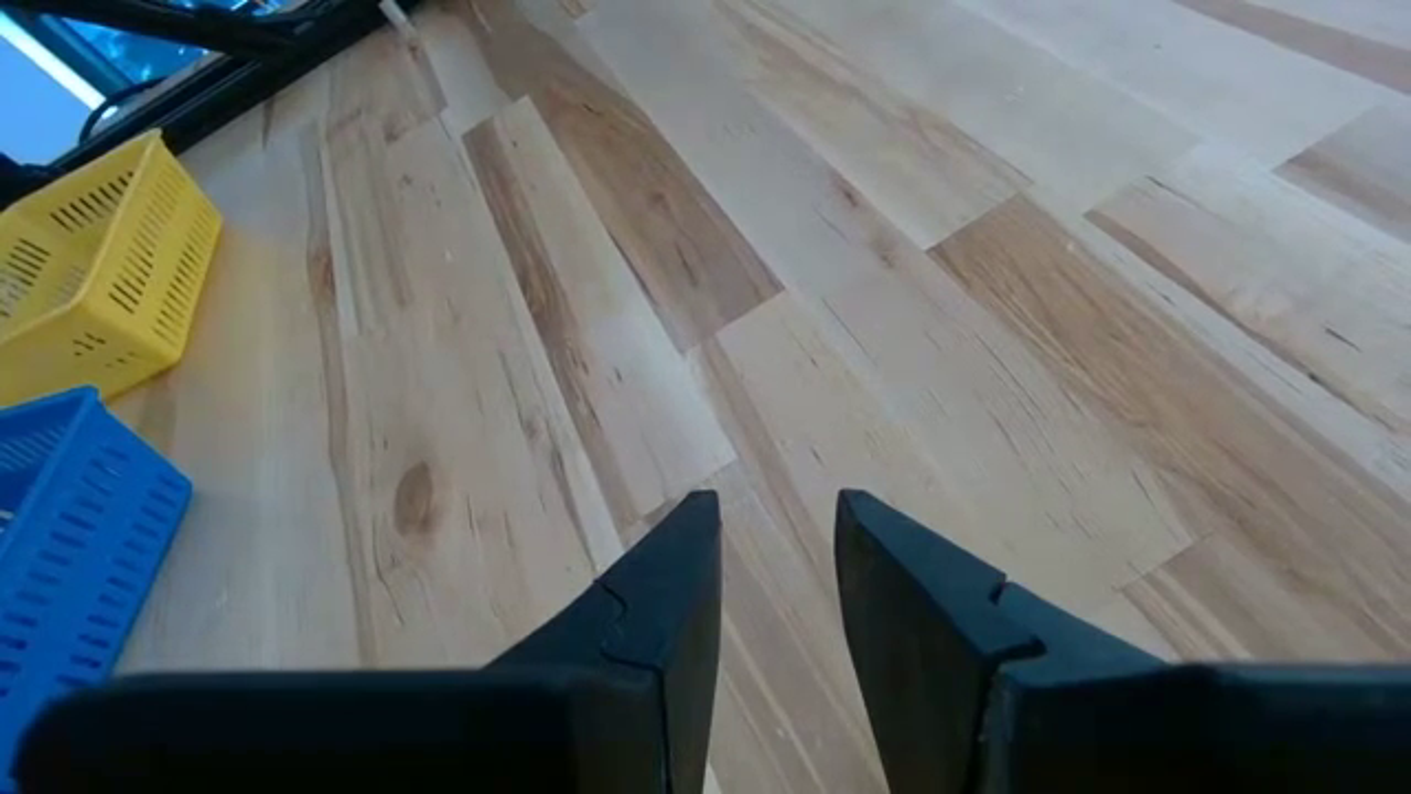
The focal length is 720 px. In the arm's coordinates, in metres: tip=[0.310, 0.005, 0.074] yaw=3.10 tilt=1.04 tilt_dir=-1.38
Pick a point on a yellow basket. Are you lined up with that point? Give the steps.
Yellow basket: pixel (111, 234)
Spot straight below the gripper: (892, 671)
Error right in the image ≈ -0.339 m
Error up in the image ≈ 0.223 m
Image right, in the arm's axes = (cos(yaw), sin(yaw)) = (cos(3.10), sin(3.10)) = (-0.999, 0.042)
Image up, in the arm's axes = (-sin(yaw), cos(yaw)) = (-0.042, -0.999)
Move = error right * image right + error up * image up = -0.339 * (-0.999, 0.042) + 0.223 * (-0.042, -0.999) = (0.329, -0.237) m
New position = tip + move = (0.310, 0.005) + (0.329, -0.237) = (0.639, -0.232) m
Distance to move = sqrt(0.329^2 + (-0.237)^2) = 0.405 m
Lined up (within 0.02 m)? 0.405 >= 0.02, so no
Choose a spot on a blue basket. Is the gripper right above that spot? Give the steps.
Blue basket: pixel (95, 495)
Spot straight below the gripper: (892, 671)
Error right in the image ≈ -0.274 m
Error up in the image ≈ 0.078 m
Image right, in the arm's axes = (cos(yaw), sin(yaw)) = (cos(3.10), sin(3.10)) = (-0.999, 0.042)
Image up, in the arm's axes = (-sin(yaw), cos(yaw)) = (-0.042, -0.999)
Move = error right * image right + error up * image up = -0.274 * (-0.999, 0.042) + 0.078 * (-0.042, -0.999) = (0.270, -0.089) m
New position = tip + move = (0.310, 0.005) + (0.270, -0.089) = (0.580, -0.084) m
Distance to move = sqrt(0.270^2 + (-0.089)^2) = 0.284 m
Lined up (within 0.02 m)? 0.284 >= 0.02, so no
